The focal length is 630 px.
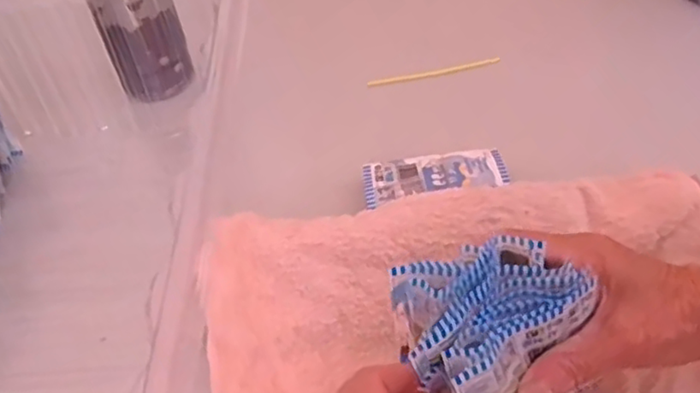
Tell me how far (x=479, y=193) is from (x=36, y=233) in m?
0.342

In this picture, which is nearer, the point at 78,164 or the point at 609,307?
the point at 609,307

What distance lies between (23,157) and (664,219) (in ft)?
1.637

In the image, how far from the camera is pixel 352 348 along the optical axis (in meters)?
0.391

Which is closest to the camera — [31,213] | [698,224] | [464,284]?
[464,284]

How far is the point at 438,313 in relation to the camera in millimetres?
292

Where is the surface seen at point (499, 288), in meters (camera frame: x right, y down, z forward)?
(0.071, 0.044, 0.299)

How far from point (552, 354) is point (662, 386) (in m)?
0.112

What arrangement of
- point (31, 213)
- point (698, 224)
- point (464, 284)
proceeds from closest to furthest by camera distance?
point (464, 284) < point (698, 224) < point (31, 213)

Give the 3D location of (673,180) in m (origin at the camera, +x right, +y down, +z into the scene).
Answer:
(0.208, -0.010, 0.403)

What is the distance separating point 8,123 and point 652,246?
1.682 ft

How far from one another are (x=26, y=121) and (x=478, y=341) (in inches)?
17.65

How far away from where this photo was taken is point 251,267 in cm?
39.8

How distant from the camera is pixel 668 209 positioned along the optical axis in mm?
395

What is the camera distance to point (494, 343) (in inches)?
11.30

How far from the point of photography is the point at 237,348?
38.7 centimetres

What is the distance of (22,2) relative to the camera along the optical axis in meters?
0.546

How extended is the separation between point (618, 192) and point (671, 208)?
0.107 feet

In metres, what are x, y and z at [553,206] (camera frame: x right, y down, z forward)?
(0.132, 0.006, 0.408)

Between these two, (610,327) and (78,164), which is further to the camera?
(78,164)

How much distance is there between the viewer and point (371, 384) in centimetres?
29.2

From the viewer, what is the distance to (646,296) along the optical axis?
30.2 centimetres

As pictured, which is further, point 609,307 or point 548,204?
point 548,204
